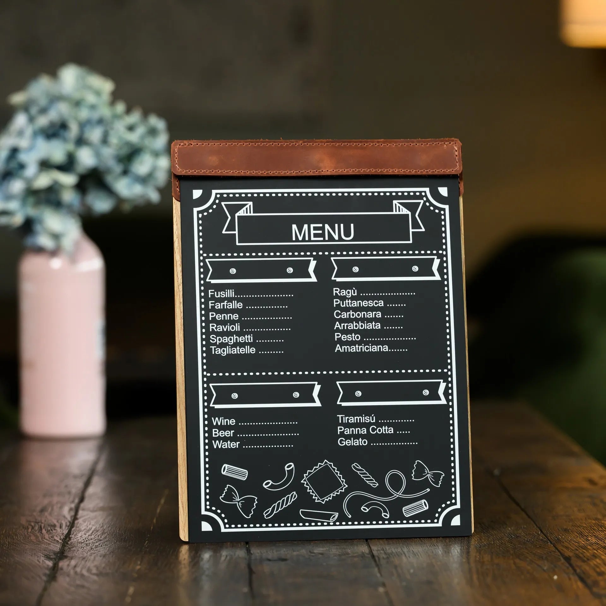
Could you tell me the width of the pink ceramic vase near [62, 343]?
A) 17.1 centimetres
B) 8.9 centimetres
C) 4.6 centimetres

B

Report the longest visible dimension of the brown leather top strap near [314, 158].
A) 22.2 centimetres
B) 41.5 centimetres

A

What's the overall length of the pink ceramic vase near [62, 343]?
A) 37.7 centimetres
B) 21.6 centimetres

B

